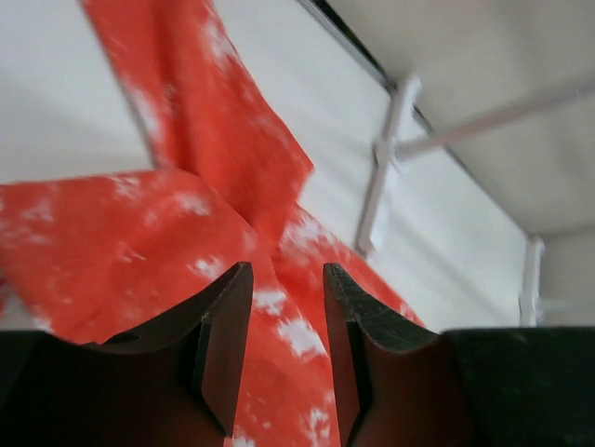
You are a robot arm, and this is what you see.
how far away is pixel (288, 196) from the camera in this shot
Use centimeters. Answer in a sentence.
The estimated depth of pixel (288, 196) from the camera is 37.9 centimeters.
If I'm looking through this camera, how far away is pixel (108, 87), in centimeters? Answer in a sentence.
From where the picture was taken, pixel (108, 87) is about 32.4 centimeters away.
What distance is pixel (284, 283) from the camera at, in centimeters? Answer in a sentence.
From where the picture was taken, pixel (284, 283) is about 39.2 centimeters away.
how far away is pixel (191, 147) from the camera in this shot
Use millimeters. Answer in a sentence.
Pixel (191, 147) sits 352 millimeters from the camera.
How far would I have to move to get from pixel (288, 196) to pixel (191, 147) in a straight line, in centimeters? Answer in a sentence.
Pixel (288, 196) and pixel (191, 147) are 10.8 centimeters apart.
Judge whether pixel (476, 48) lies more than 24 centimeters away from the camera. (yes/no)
yes
